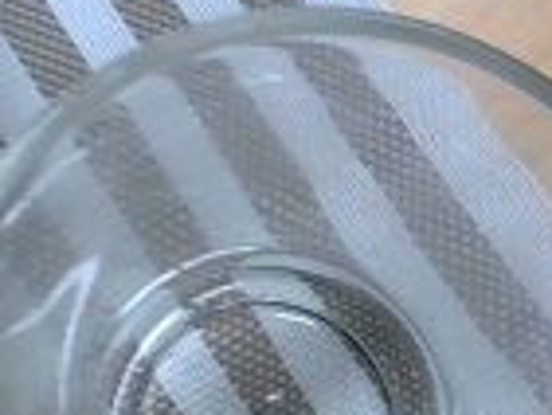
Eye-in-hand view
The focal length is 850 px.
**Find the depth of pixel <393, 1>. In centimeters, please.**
Approx. 18.4 centimeters

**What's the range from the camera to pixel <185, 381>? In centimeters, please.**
Approx. 14.9 centimeters

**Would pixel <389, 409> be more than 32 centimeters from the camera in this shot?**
No

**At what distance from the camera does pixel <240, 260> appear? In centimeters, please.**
Approx. 14.8 centimeters

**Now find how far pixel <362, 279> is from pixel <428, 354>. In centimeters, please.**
Approx. 1.6 centimeters

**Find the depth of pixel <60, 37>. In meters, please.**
Approx. 0.175 meters

